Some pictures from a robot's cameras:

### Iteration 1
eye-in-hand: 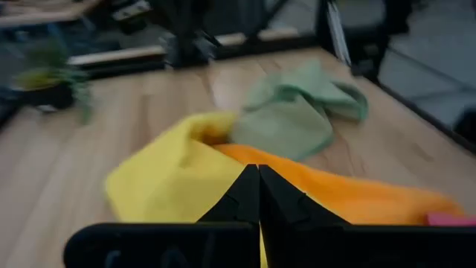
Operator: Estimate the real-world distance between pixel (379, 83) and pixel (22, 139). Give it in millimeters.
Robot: 691 millimetres
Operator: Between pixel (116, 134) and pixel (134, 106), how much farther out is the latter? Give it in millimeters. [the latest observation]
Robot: 70 millimetres
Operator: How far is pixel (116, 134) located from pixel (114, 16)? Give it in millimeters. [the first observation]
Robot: 198 millimetres

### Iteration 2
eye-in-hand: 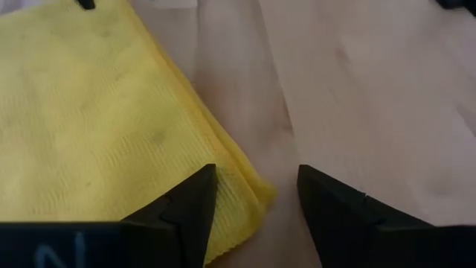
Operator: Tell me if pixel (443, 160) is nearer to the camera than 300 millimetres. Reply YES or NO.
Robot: YES
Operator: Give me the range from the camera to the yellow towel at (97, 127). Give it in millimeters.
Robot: 119 millimetres
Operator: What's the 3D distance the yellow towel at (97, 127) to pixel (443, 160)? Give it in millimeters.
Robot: 169 millimetres
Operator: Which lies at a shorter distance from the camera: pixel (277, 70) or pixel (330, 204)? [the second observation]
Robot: pixel (330, 204)
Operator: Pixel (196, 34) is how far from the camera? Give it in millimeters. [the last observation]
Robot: 155 millimetres
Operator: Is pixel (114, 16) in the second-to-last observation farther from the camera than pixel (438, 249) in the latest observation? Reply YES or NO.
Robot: YES
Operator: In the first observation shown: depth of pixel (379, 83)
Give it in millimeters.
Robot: 502 millimetres
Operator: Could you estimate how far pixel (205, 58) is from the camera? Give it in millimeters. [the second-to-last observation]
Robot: 617 millimetres
